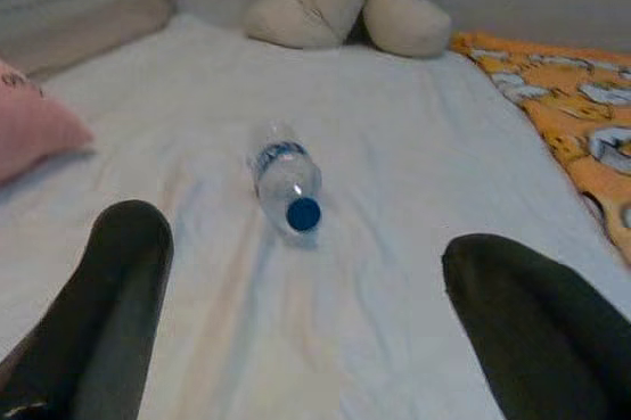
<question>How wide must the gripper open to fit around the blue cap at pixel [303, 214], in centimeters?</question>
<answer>Around 2.8 centimeters, I'd say.</answer>
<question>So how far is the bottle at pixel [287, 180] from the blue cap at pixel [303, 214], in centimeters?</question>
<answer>About 4.3 centimeters.</answer>
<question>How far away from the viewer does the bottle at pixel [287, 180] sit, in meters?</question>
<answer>That's 0.418 meters.</answer>
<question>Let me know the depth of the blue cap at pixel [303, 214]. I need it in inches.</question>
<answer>Looks like 15.4 inches.</answer>
